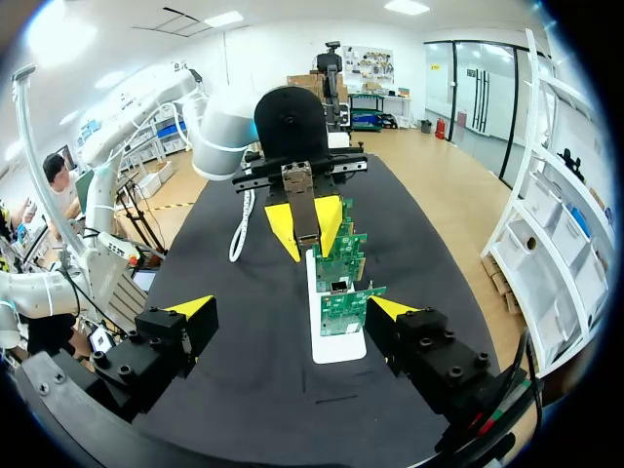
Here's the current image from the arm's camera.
depth to the metal port cage at (338,286): 185 millimetres
distance camera to the module at (304,210): 112 millimetres
dist the spot at (285,327) to the module at (304,210): 257 millimetres
additional distance the spot at (320,84) beyond the spot at (183,316): 3011 millimetres
the spot at (285,327) depth (from camera): 304 millimetres
the spot at (395,71) vs the spot at (376,348) closest: The spot at (376,348)
farther from camera (the spot at (368,107) vs the spot at (364,396)): The spot at (368,107)
distance from the metal port cage at (338,286) to the spot at (368,107): 4529 millimetres
